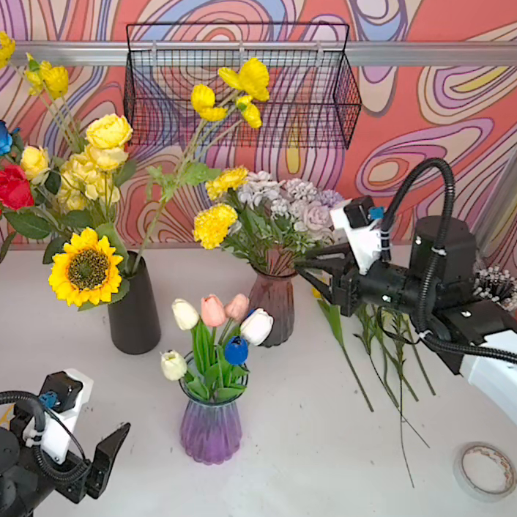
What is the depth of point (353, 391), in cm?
99.0
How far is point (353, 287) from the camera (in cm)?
68.1
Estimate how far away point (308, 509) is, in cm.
85.4
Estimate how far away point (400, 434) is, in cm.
94.0
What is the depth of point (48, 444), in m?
0.550
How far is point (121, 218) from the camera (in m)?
1.210
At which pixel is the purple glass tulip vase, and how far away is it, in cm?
(209, 436), 96.5 cm
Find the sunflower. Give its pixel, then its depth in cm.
(84, 274), 66.7 cm
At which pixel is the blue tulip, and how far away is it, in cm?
(238, 348), 67.2 cm
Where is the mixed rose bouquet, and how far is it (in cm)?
(26, 195), 69.4 cm
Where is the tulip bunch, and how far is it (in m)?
(221, 334), 0.774 m
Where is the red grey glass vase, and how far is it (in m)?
(271, 292), 0.970 m
